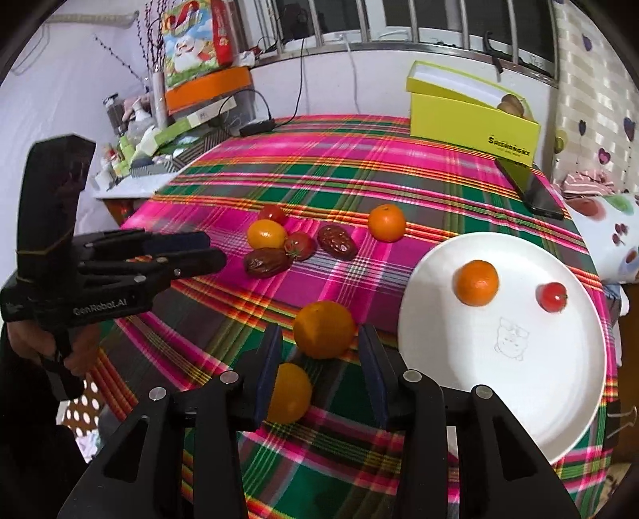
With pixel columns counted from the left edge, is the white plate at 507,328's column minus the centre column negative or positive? Positive.
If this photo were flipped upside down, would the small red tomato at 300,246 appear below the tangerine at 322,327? Yes.
